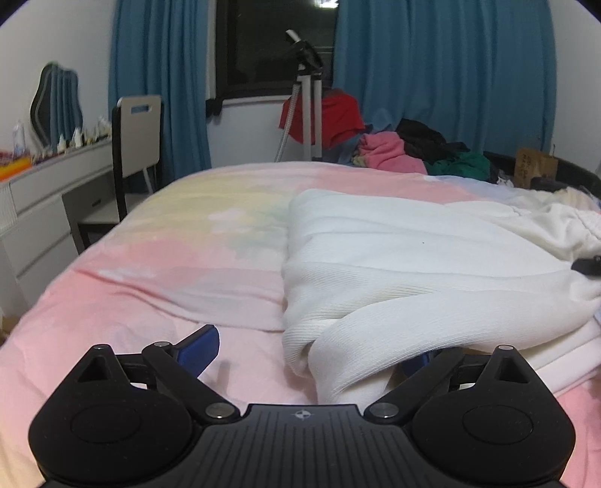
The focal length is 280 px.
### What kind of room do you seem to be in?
A bedroom

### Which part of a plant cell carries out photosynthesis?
The chloroplast

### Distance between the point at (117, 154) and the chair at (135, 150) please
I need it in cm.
13.2

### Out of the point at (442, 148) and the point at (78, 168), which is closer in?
point at (78, 168)

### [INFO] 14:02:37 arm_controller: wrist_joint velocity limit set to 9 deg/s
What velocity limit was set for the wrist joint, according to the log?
The wrist joint velocity limit was set to 9 deg/s.

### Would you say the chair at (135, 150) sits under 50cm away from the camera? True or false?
False

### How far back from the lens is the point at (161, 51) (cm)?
125.6

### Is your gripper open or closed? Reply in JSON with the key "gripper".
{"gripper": "open"}

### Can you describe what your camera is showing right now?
A white piece of fabric lies on a bed with a pastel cover in front of my black gripper, with a white desk, a chair, blue curtains and a pile of clothes in the background.

